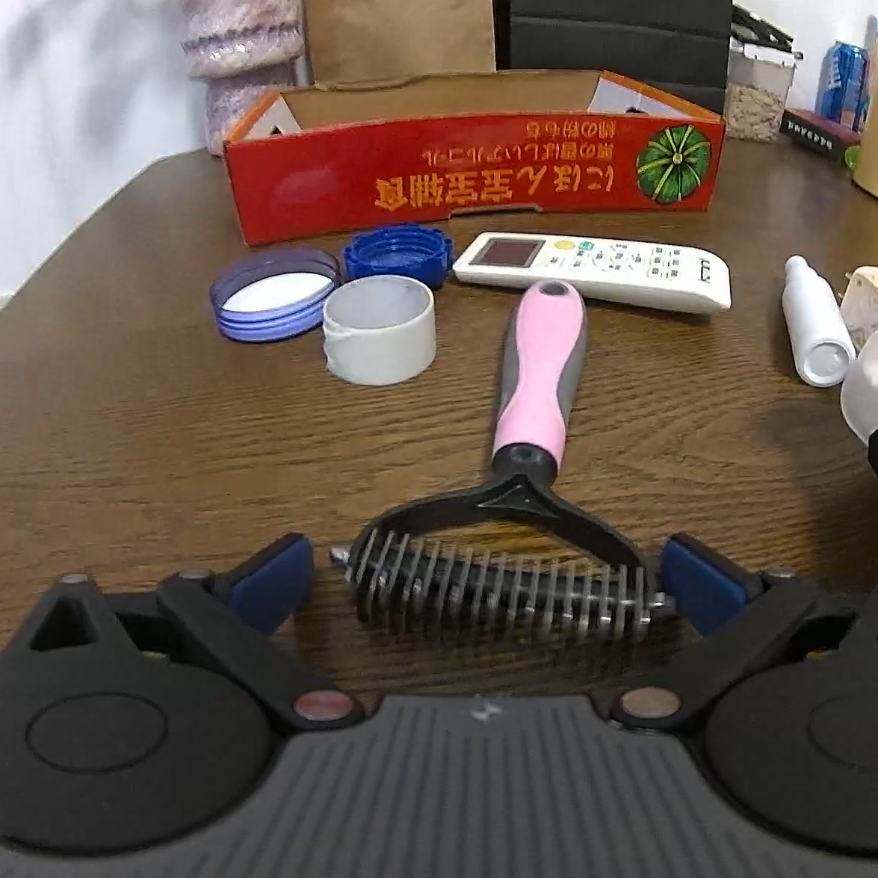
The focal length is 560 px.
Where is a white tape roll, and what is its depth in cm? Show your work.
Position in the image: (399, 305)
Edges: (323, 330), (435, 330)
Apparent size = 435 - 323 = 112 px
Physical size ~ 4.3 cm
Distance from the camera = focal length * physical size / apparent size = 560 * 4.3 / 112 = 21.5 cm
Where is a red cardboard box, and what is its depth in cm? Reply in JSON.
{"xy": [432, 147], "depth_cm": 29.8}
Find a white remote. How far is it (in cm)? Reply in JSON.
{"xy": [631, 272], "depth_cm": 24.4}
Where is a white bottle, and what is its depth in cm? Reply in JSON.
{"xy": [822, 347], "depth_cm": 20.2}
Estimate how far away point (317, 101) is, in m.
0.447
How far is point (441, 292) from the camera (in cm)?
26.6
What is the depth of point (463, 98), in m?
0.477
